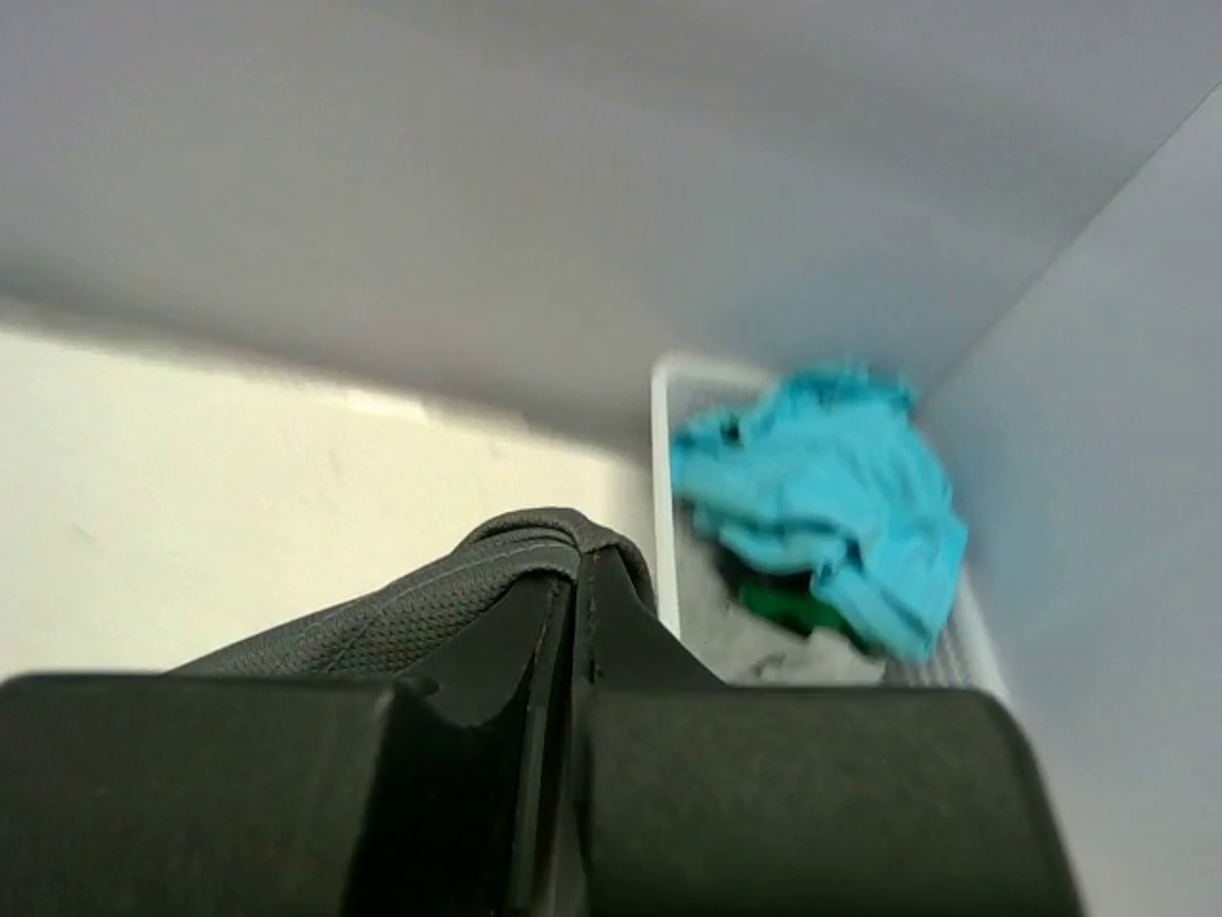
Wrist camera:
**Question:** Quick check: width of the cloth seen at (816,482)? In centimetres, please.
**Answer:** roughly 23.1 cm

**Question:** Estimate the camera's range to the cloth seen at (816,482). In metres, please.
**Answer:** roughly 0.587 m

